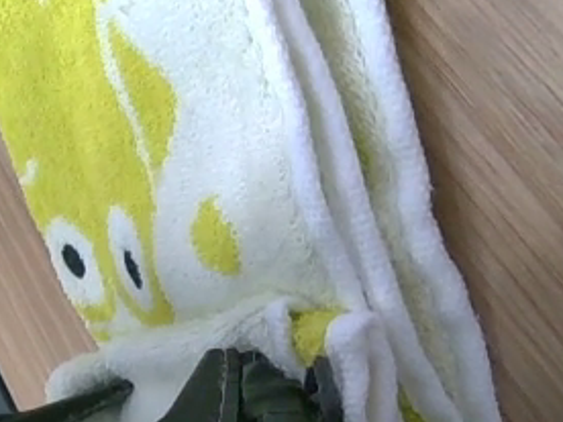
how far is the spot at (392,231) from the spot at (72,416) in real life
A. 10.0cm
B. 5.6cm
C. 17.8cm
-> A. 10.0cm
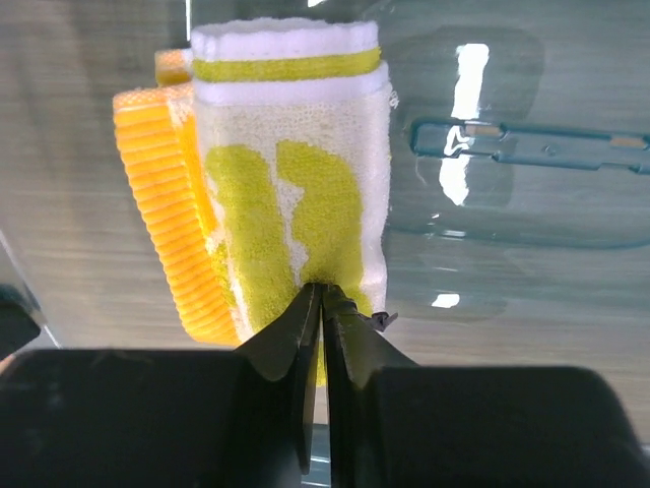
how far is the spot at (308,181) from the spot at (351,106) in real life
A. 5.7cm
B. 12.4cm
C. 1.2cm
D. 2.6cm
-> D. 2.6cm
